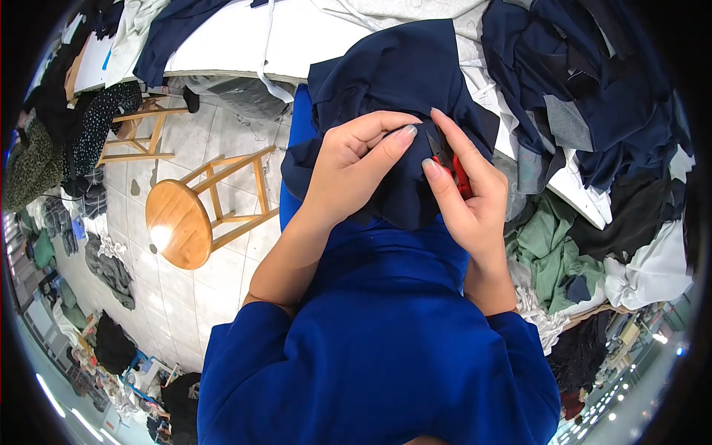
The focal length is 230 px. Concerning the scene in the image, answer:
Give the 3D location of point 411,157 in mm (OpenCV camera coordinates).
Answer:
(49, -55, 180)

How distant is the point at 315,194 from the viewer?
0.19 metres

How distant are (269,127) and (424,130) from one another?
0.98 m

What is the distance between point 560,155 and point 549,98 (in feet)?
0.41

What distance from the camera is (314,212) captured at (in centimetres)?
19.9

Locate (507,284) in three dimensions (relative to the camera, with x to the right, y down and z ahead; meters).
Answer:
(0.218, 0.086, 0.259)

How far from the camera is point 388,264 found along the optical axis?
33.8 centimetres

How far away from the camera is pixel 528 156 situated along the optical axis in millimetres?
334

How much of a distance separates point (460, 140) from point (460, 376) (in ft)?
0.69

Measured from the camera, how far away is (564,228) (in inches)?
23.63

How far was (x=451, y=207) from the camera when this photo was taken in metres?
0.18

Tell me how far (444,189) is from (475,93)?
0.27 metres

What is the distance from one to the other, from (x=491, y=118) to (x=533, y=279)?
32.25 inches

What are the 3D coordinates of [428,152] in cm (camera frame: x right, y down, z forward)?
(6.2, -5.8, 17.5)

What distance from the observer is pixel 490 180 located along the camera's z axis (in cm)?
15.9

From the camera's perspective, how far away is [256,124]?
0.95m

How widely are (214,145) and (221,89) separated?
0.45 m

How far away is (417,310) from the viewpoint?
228 mm
